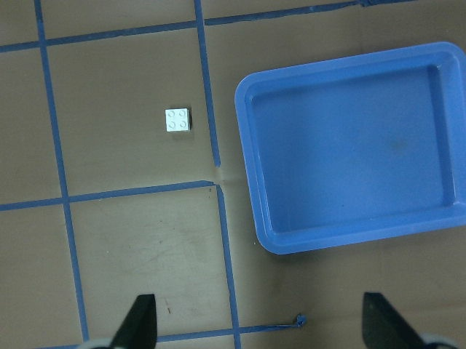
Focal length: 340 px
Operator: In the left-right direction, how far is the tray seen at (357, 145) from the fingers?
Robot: 16.9 cm right
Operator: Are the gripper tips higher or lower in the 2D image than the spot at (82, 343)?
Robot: higher
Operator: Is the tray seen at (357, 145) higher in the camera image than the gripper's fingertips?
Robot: yes
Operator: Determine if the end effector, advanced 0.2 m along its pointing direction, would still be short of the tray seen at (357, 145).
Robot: yes
